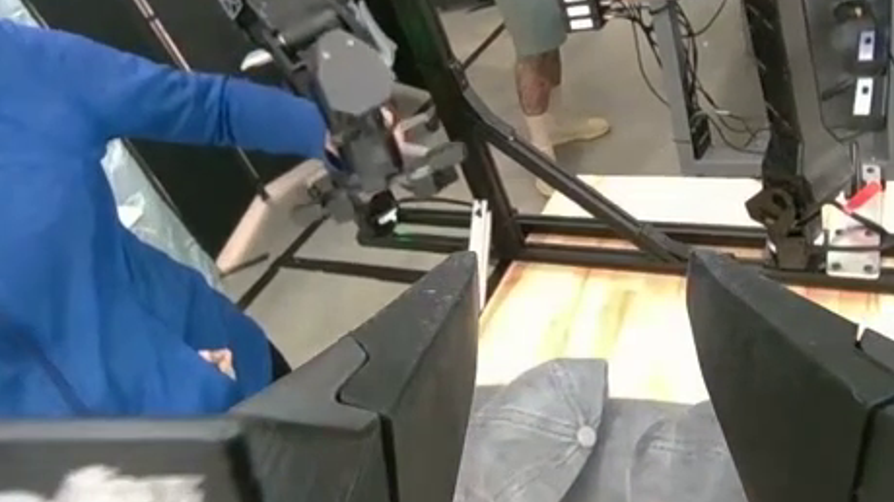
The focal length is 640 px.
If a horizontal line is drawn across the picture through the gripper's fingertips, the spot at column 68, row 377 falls below it.
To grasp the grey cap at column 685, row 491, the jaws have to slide right.
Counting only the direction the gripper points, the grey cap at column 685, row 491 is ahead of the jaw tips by 256 millimetres.
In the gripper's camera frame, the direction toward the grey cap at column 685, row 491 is down.
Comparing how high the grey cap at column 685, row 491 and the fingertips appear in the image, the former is lower.
